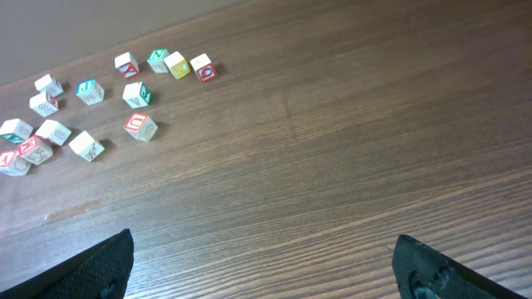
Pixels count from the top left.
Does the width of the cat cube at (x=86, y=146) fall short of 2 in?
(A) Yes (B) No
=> A
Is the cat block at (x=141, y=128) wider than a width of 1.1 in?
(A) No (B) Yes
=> B
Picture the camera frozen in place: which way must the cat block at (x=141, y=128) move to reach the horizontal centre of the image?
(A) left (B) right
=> B
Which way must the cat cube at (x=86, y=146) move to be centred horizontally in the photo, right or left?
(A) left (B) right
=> B
